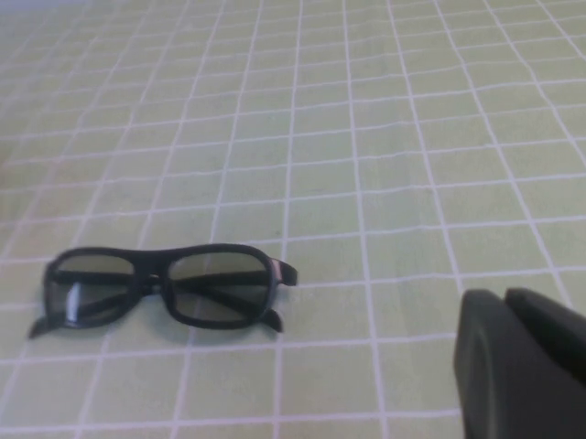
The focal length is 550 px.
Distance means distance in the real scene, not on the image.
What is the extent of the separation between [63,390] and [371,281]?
0.601ft

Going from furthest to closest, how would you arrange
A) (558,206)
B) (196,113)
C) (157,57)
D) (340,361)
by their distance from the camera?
1. (157,57)
2. (196,113)
3. (558,206)
4. (340,361)

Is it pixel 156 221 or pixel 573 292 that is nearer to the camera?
pixel 573 292

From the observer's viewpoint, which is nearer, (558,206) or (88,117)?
(558,206)

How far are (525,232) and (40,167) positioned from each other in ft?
1.296

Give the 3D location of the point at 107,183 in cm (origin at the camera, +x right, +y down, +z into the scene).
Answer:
(-15.0, -3.9, 45.6)

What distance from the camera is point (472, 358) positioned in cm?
10.9

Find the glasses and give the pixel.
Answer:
[214, 287]

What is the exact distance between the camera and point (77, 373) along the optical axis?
31.3cm

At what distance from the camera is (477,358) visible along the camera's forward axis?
10.6 cm

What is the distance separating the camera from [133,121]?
0.535 meters

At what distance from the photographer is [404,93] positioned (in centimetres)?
50.4

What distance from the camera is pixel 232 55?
0.628 metres

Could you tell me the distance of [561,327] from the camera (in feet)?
0.304

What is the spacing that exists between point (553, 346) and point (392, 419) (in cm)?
19.4

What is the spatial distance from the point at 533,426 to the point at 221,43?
25.96 inches

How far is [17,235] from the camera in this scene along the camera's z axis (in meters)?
0.419

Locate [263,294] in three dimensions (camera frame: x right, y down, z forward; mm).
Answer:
(-17, 37, 330)
